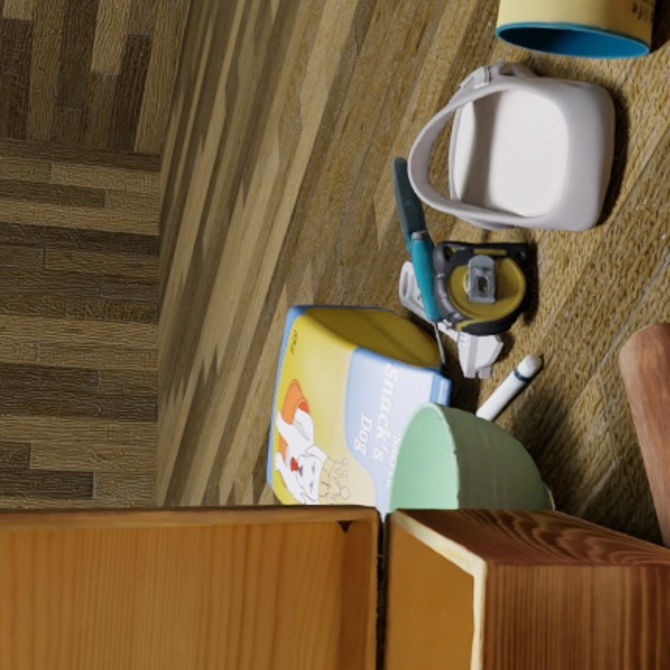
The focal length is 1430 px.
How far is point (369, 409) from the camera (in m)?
1.023
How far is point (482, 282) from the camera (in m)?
0.881
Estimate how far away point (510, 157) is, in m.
0.852
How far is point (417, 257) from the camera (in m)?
0.953
